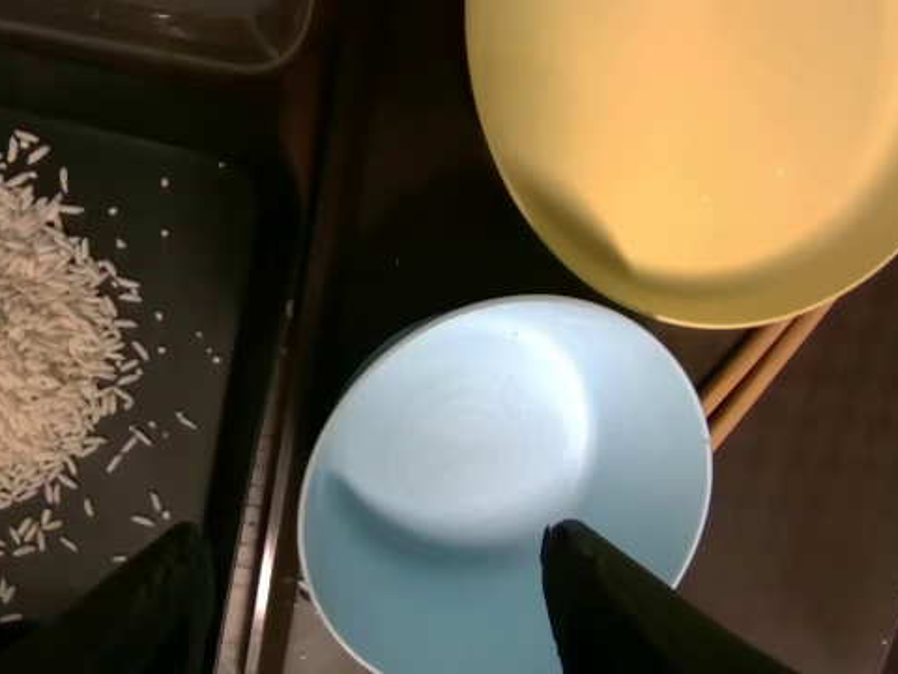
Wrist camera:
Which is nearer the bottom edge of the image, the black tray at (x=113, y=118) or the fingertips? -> The fingertips are nearer the bottom of the image than the black tray at (x=113, y=118).
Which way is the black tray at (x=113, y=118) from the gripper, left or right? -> The black tray at (x=113, y=118)? left.
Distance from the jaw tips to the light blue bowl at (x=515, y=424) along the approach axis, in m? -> Looks like 0.104 m.
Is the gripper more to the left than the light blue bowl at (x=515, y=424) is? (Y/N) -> Y
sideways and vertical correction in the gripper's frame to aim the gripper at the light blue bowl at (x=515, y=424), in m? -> It's 0.049 m right and 0.046 m down.
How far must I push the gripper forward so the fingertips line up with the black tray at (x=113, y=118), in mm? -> Estimated 107 mm.
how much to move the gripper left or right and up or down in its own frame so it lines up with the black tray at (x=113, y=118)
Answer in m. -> Go 0.072 m left and 0.053 m up.
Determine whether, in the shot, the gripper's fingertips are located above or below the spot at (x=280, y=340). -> In the shot, the gripper's fingertips are below the spot at (x=280, y=340).
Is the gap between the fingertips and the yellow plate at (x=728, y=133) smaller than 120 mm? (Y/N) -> N
